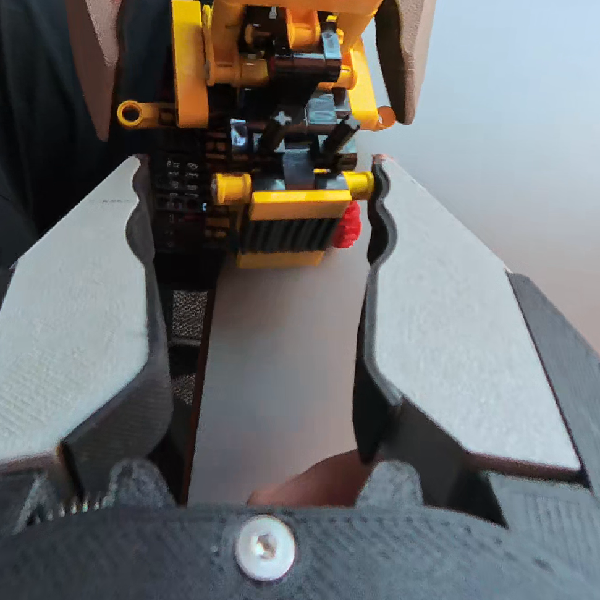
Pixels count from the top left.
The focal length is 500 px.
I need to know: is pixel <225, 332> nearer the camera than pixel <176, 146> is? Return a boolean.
false

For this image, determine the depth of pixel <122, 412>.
0.070 meters

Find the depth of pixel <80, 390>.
0.071 meters

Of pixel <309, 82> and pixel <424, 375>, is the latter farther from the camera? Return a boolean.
false

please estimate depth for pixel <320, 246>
0.137 meters

